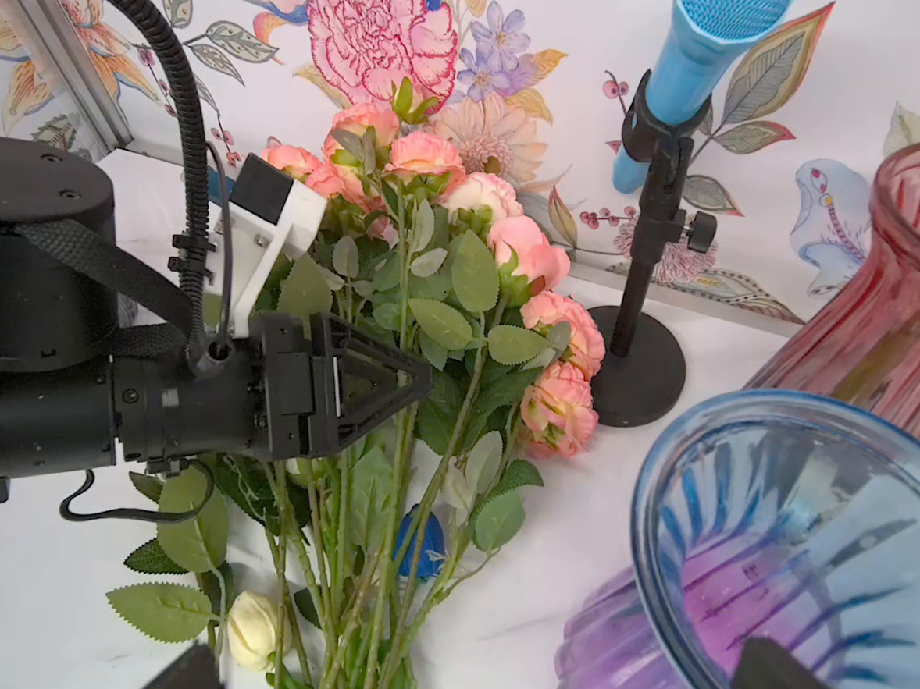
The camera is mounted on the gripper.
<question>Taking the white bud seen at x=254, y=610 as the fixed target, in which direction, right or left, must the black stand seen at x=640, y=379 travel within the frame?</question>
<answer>Left</answer>
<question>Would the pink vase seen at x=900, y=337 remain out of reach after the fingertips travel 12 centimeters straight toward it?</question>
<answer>Yes</answer>
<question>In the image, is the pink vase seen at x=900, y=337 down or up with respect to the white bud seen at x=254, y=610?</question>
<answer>Up</answer>
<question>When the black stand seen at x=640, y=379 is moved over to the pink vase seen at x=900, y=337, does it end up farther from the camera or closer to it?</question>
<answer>Closer</answer>
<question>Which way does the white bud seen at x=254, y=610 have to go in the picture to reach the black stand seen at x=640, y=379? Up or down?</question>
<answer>Up</answer>
